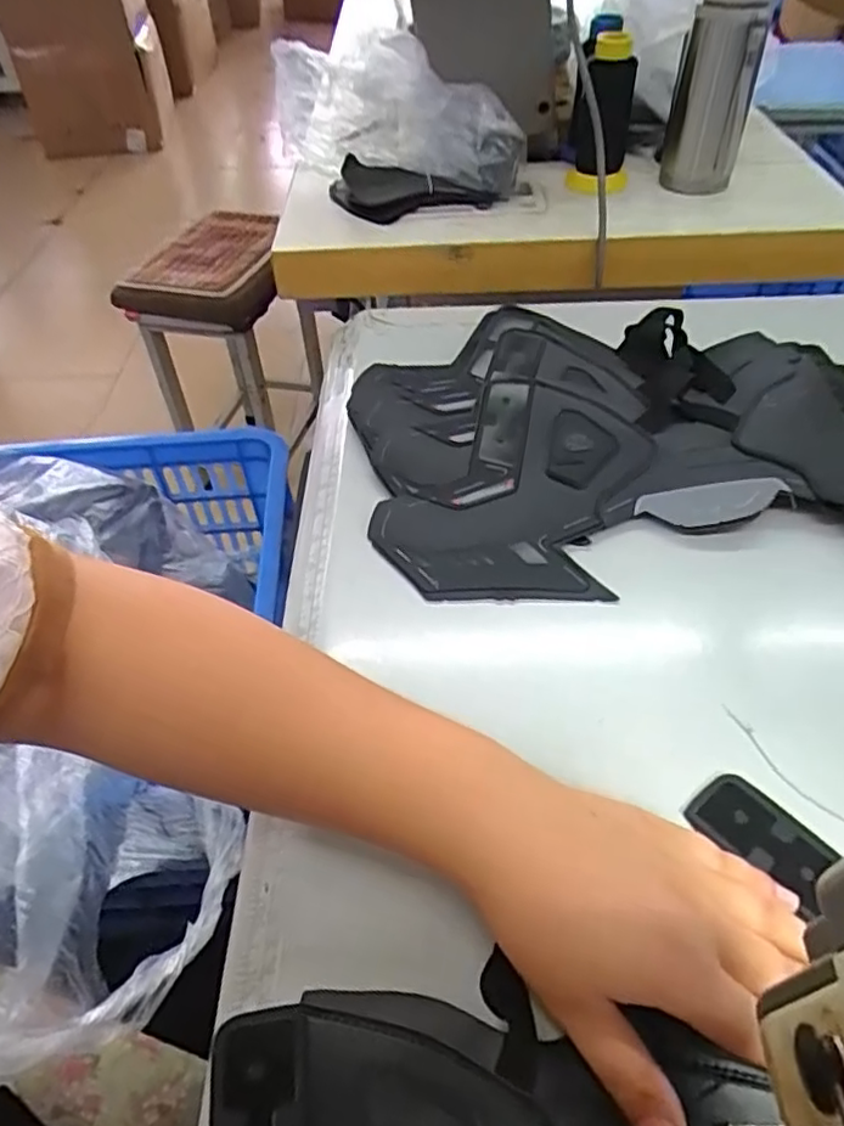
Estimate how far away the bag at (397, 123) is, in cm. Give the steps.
Endpoints: (276, 109), (525, 137)
Real size ≈ 24.9 cm
Size in the image = √((525 - 276)² + (137 - 109)²) = 251 px
Focal length ≈ 710 px
Distance = focal length · real size / size in the image = 710 · 24.9 / 251 = 70.4 cm
